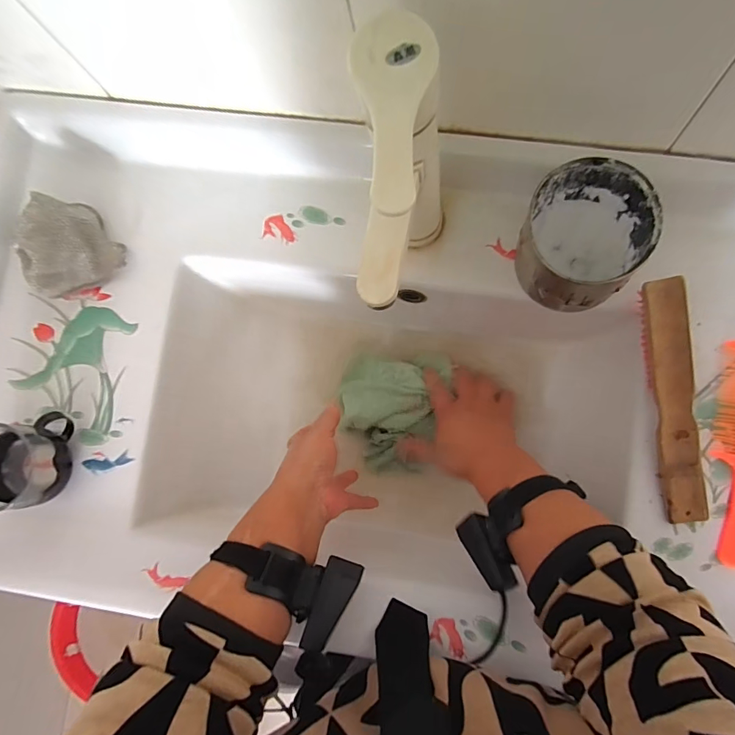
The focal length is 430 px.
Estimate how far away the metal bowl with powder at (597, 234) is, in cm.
37.4
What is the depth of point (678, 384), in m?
0.36
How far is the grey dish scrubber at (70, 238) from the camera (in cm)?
41.7
